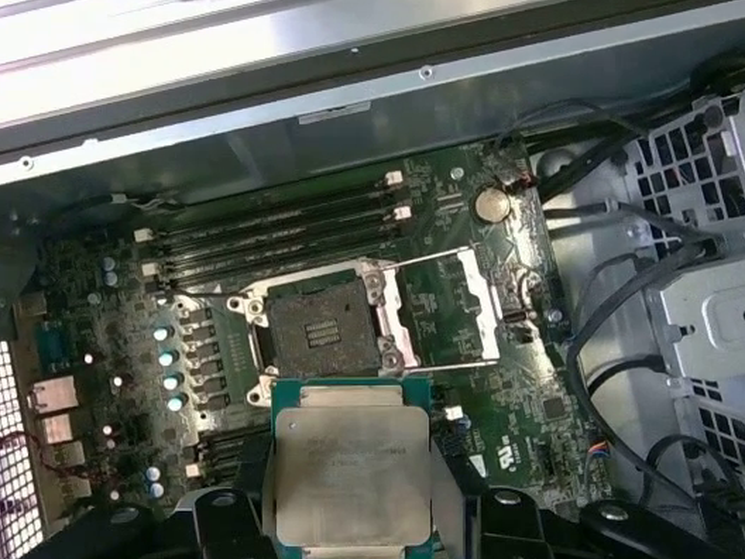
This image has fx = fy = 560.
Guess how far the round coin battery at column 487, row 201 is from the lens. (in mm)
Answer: 327
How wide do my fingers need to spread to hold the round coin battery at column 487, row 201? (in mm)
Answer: 20
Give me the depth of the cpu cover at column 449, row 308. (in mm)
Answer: 328
